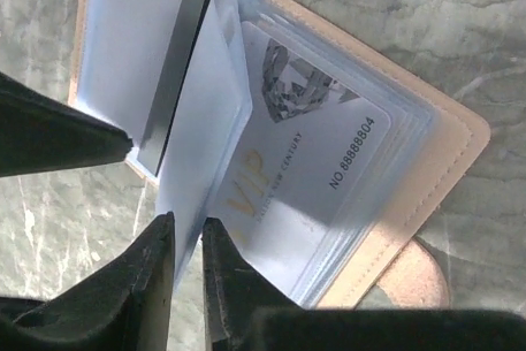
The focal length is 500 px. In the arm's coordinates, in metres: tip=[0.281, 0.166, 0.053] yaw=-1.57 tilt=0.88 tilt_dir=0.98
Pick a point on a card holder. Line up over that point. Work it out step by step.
Card holder: pixel (280, 73)
Going straight down, the gripper lands at: (271, 183)
Error right in the picture ≈ 0.002 m
Error up in the picture ≈ 0.040 m
Picture right, in the arm's axes = (cos(yaw), sin(yaw)) = (cos(-1.57), sin(-1.57)) = (0.001, -1.000)
Picture up, in the arm's axes = (-sin(yaw), cos(yaw)) = (1.000, 0.001)
Move = error right · picture right + error up · picture up = 0.002 · (0.001, -1.000) + 0.040 · (1.000, 0.001) = (0.040, -0.002) m
New position = tip + move = (0.281, 0.166) + (0.040, -0.002) = (0.321, 0.164) m
Length of the move = √(0.040² + (-0.002)²) = 0.040 m
Lined up to begin with (within 0.02 m)? 0.040 ≥ 0.02, so no
